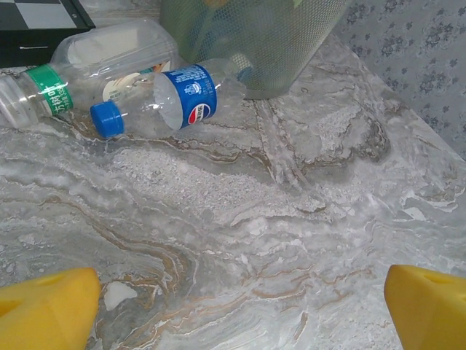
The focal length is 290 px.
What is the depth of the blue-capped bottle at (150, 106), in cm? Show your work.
Actual size ≈ 15.2 cm
Endpoints: (93, 119), (244, 85)
Size in the image = sqrt((244 - 93)^2 + (119 - 85)^2) = 155 px
Depth = focal length * actual size / size in the image = 290 * 15.2 / 155 = 28.4 cm
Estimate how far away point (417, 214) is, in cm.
37.3
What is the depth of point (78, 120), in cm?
27.1
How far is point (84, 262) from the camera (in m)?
0.207
